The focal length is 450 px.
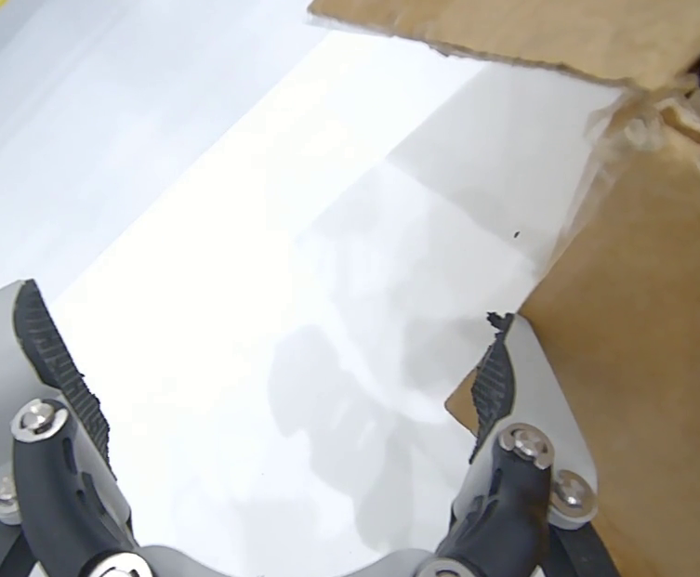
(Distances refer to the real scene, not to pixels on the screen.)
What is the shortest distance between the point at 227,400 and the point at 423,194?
0.160 metres

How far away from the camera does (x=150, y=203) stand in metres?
1.214

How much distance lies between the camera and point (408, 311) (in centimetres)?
23.9

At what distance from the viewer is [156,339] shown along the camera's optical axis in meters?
0.266

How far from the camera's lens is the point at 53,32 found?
1.579m

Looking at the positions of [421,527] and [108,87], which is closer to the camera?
[421,527]

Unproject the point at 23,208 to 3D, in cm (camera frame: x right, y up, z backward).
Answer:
(-108.9, 27.3, -133.5)

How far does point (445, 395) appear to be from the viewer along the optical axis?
0.729 ft

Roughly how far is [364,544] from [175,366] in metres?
0.142

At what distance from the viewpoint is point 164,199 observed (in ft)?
0.983

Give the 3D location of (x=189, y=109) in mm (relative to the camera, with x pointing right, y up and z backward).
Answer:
(-474, 536, -1273)

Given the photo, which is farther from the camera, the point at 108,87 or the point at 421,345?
the point at 108,87

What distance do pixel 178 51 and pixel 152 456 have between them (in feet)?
4.818

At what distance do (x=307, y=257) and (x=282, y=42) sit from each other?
4.009ft

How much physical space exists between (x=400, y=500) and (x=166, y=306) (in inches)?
6.93

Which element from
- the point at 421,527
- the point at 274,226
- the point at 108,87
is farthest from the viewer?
the point at 108,87

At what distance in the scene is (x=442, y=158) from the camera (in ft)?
0.862

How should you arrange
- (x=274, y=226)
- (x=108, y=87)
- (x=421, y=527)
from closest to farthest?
(x=421, y=527) → (x=274, y=226) → (x=108, y=87)

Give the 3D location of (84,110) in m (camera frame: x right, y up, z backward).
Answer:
(-0.900, 0.615, -1.396)

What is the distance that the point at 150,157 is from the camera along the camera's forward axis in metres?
1.261

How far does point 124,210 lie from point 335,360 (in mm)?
1221

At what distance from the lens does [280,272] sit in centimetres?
26.2
